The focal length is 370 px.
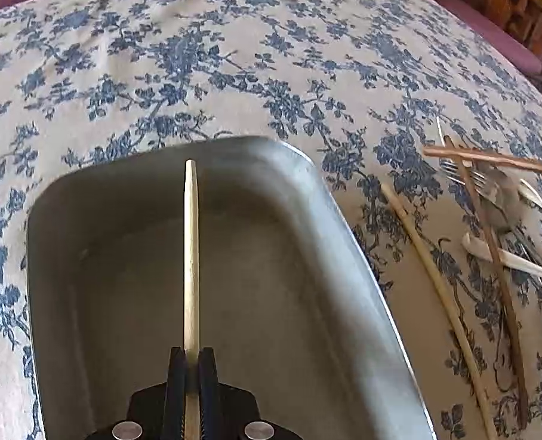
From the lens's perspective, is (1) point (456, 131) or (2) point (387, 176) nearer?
(2) point (387, 176)

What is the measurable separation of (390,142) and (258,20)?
0.21 meters

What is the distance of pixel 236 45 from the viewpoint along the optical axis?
0.32m

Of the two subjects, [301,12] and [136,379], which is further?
[301,12]

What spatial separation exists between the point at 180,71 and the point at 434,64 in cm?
30.0

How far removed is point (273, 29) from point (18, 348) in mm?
367

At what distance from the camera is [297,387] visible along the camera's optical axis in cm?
15.4

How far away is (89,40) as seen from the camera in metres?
0.31

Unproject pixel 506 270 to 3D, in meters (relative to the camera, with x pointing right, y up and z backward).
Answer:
(0.171, -0.028, -0.222)

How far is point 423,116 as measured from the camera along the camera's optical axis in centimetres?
30.5

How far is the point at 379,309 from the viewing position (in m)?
0.13

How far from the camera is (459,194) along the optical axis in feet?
0.83

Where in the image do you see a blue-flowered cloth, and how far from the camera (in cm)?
(134, 59), 29.1 cm

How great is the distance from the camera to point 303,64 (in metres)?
0.32

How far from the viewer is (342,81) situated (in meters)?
0.31

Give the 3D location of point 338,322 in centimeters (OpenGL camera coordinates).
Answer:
(3.3, -4.7, -16.6)

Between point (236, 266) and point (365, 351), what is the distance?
3.00 inches

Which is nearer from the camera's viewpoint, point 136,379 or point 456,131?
point 136,379
